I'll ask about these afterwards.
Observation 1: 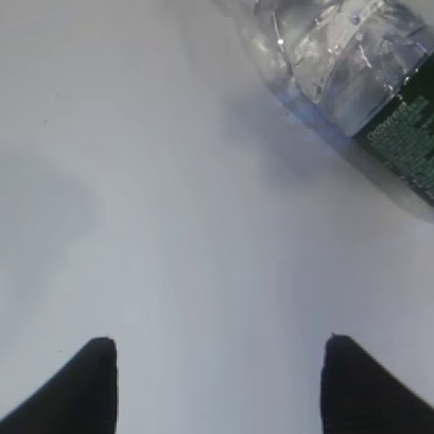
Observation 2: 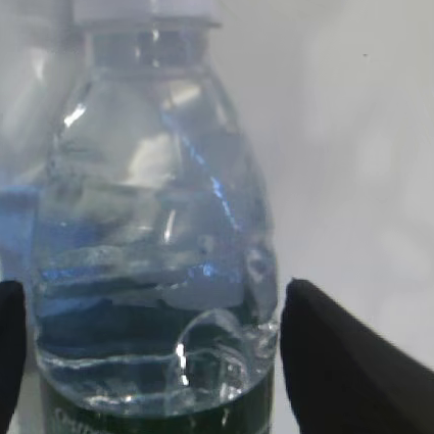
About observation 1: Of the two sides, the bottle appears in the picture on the right.
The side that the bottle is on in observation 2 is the left.
